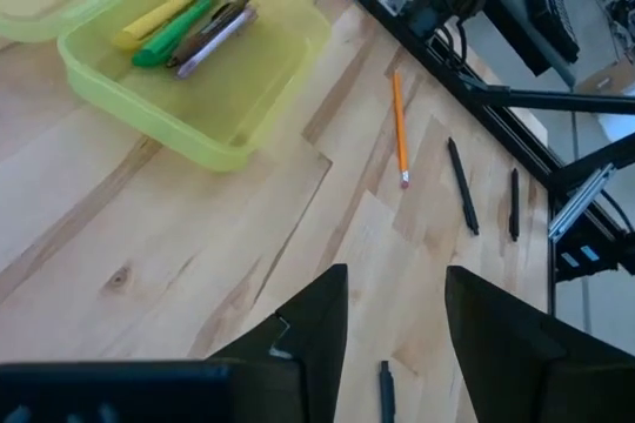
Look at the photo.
| fingertips to the black pen at (470, 217) (centimetres) | 39.6 |
